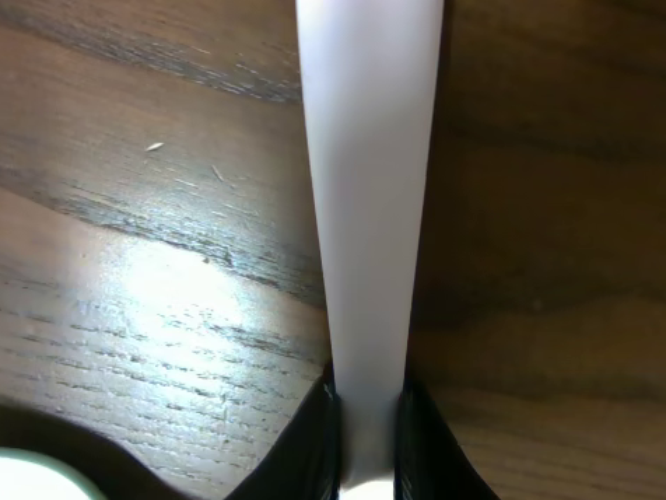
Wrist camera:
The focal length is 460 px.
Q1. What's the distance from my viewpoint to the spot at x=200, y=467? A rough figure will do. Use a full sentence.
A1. Along the camera's viewing axis, the spot at x=200, y=467 is 0.11 meters out.

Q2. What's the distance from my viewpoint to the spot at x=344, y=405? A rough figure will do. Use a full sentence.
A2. Along the camera's viewing axis, the spot at x=344, y=405 is 0.09 meters out.

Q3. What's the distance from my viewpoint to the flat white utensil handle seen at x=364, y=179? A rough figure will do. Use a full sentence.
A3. Along the camera's viewing axis, the flat white utensil handle seen at x=364, y=179 is 0.08 meters out.

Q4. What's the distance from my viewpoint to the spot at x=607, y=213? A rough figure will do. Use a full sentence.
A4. Along the camera's viewing axis, the spot at x=607, y=213 is 0.08 meters out.

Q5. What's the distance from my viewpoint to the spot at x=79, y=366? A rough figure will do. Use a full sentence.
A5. Along the camera's viewing axis, the spot at x=79, y=366 is 0.10 meters out.

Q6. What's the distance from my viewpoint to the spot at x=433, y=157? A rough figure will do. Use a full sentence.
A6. Along the camera's viewing axis, the spot at x=433, y=157 is 0.08 meters out.

